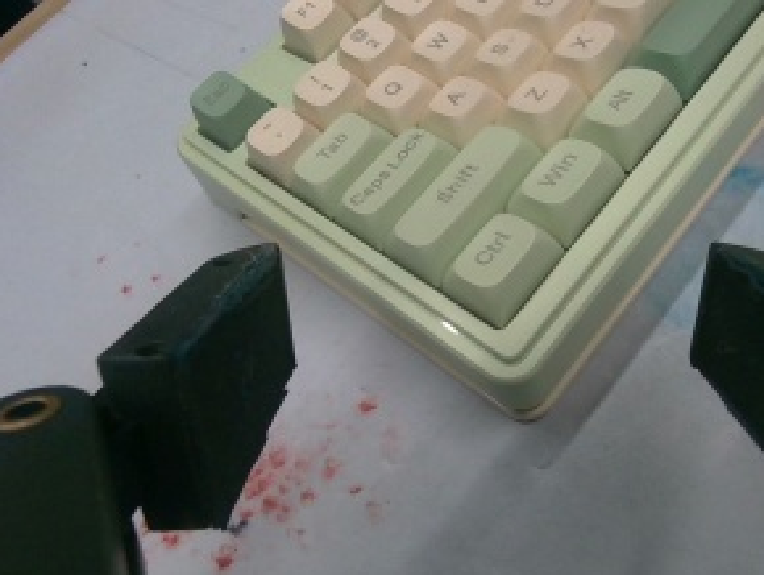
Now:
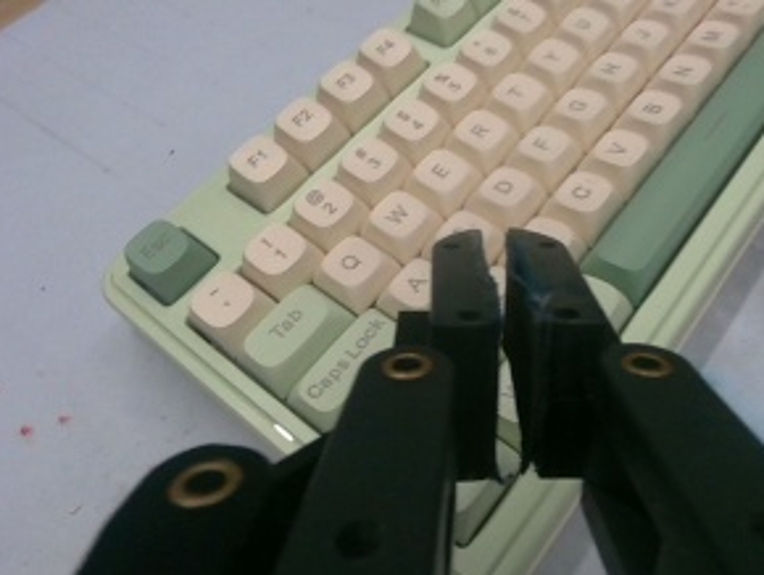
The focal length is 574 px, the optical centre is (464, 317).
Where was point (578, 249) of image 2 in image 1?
[622, 44]
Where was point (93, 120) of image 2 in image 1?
[176, 34]
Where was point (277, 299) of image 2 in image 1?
[324, 128]
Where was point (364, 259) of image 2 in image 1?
[406, 84]
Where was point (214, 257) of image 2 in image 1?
[270, 105]
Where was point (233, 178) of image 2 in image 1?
[286, 35]
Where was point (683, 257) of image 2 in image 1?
[741, 44]
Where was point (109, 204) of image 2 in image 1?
hidden
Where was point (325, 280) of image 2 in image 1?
[368, 107]
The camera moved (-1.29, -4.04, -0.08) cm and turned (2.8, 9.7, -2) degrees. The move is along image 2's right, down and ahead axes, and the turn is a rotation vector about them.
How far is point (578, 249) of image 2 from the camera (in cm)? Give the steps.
Same point in image 1: (622, 44)
Lens distortion: small
Corrected for the turn = (622, 44) rotated by (-2.8, -9.7, 2) degrees = (527, 89)
Shift in y = 89 - 249 = -160 px
Pixels from centre = 89 - 317 = -228 px
Depth = (focal length * move down - pixels from centre * move ahead) / shift = (574 * (-4.04) - (-228) * (-0.08)) / (-160) = (-2318.96 - 18.24) / (-160) = -2337.2 / (-160) = 14.6 cm
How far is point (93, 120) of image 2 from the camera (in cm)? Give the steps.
Same point in image 1: (176, 34)
Lens distortion: small
Corrected for the turn = (176, 34) rotated by (-2.8, -9.7, 2) degrees = (62, 28)
Shift in y = 28 - 120 = -92 px
Pixels from centre = 28 - 317 = -289 px
Depth = (focal length * move down - pixels from centre * move ahead) / shift = (574 * (-4.04) - (-289) * (-0.08)) / (-92) = (-2318.96 - 23.12) / (-92) = -2342.08 / (-92) = 25.5 cm
